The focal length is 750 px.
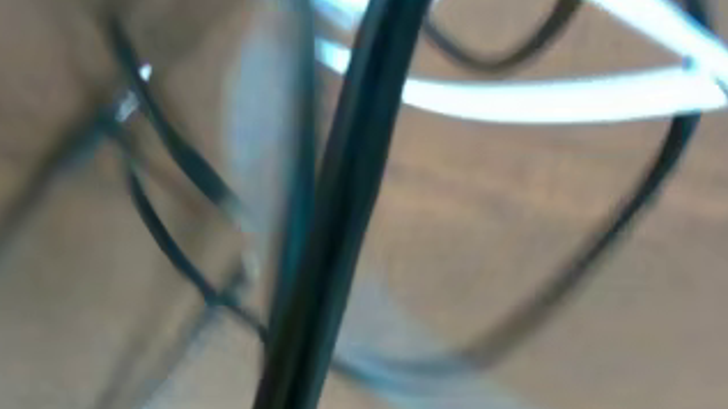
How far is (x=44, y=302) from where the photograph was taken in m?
0.251

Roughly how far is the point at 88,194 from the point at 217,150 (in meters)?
0.054

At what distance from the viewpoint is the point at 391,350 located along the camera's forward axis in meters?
0.308

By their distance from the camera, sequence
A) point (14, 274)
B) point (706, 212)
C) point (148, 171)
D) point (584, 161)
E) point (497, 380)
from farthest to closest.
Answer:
point (706, 212) > point (584, 161) > point (497, 380) > point (148, 171) > point (14, 274)

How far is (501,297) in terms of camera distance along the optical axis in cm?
33.7

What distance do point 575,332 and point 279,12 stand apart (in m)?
0.192

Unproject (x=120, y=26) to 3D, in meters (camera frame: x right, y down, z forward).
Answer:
(-0.095, -0.069, 0.286)

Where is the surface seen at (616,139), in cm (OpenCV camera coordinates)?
(11.9, -3.0, 38.6)

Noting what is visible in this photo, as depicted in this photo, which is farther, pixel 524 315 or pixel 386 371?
pixel 524 315

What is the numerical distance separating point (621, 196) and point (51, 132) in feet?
0.861

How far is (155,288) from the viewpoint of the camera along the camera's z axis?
0.885ft

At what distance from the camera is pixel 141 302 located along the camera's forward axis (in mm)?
266

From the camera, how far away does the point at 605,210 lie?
14.68 inches

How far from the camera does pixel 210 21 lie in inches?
11.94

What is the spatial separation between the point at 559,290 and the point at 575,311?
1.2 centimetres

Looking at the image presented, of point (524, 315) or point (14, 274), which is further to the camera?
point (524, 315)

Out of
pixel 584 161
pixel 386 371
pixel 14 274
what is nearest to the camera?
pixel 14 274

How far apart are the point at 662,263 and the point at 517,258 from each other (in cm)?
8.3

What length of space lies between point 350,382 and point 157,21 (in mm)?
162

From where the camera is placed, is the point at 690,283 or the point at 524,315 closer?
the point at 524,315

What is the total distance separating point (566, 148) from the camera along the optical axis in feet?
1.217

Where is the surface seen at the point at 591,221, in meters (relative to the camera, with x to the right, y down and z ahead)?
(0.104, 0.009, 0.368)

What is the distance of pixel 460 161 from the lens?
0.343 m
